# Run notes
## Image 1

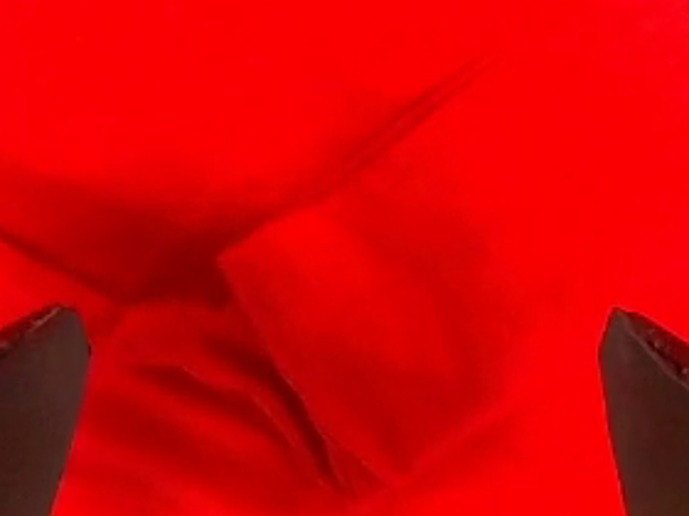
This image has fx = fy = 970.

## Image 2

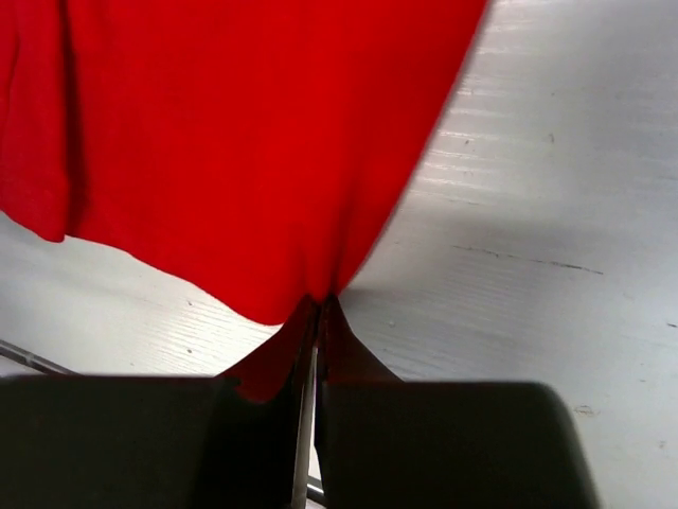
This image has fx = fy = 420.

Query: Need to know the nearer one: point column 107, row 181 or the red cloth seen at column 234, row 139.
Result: The red cloth seen at column 234, row 139.
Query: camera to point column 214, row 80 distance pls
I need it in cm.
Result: 11.8 cm.
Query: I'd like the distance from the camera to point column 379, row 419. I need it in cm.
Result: 3.2 cm.
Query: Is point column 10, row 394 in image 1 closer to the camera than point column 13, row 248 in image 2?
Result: Yes.
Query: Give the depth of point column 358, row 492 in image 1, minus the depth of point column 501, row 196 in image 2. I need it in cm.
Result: 11.3 cm.
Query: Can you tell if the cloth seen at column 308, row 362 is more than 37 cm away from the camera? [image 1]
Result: No.
